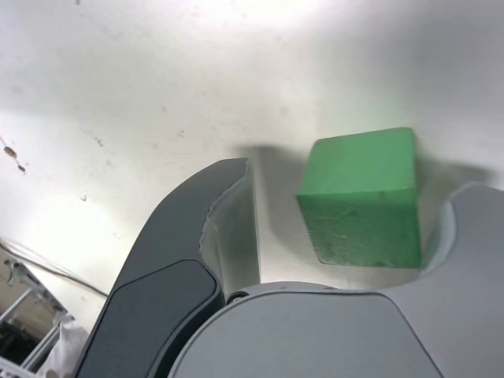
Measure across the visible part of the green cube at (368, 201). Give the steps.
True span ≈ 3.8 cm
Edge pixels: (299, 206), (417, 199)
Span in pixels = √((417 - 299)² + (206 - 199)²) = 118 px
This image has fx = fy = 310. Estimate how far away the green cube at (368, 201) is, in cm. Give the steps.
Depth = focal length · true span / span in pixels = 310 · 3.8 / 118 = 10.0 cm
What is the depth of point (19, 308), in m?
3.189
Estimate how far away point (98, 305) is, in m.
0.426
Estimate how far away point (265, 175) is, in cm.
16.4
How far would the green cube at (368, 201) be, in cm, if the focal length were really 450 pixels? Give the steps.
Depth = focal length · true span / span in pixels = 450 · 3.8 / 118 = 14.5 cm
